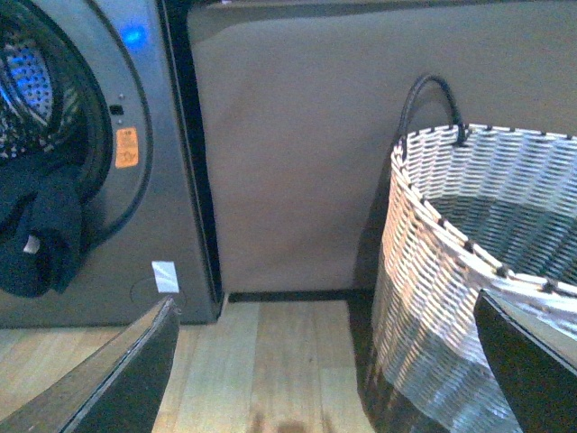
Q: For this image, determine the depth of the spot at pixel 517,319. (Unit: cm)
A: 8.5 centimetres
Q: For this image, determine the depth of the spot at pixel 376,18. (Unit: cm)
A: 44.1 centimetres
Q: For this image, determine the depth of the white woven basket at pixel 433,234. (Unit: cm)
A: 34.8 centimetres
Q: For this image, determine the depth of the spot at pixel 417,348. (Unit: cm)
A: 42.9 centimetres
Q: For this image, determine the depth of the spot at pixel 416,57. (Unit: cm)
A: 46.5 centimetres
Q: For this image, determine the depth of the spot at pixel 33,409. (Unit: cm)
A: 6.3 centimetres
